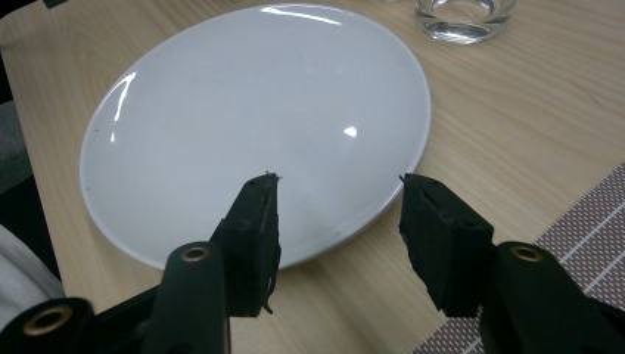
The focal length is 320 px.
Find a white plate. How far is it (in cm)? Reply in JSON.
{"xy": [283, 92], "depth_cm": 21.6}
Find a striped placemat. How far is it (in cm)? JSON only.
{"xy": [582, 239], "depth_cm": 14.4}
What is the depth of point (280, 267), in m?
0.132
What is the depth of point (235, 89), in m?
0.222
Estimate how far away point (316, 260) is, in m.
0.156
